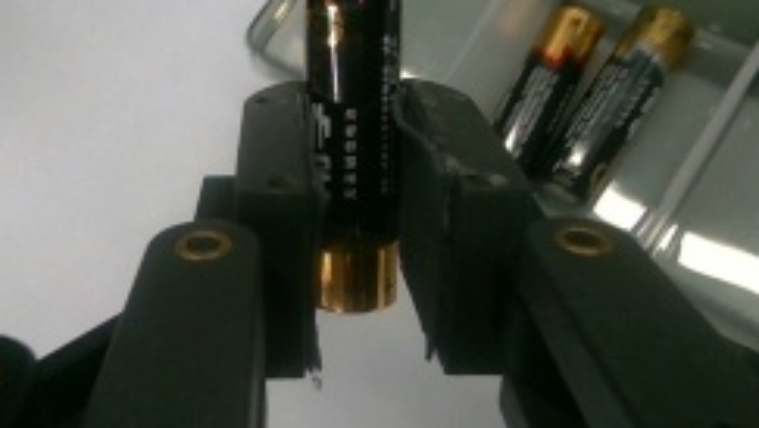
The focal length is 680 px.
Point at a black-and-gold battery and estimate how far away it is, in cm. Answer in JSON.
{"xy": [535, 104], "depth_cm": 16.3}
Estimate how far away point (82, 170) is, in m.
0.22
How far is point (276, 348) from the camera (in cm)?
8.1
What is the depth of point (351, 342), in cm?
17.5
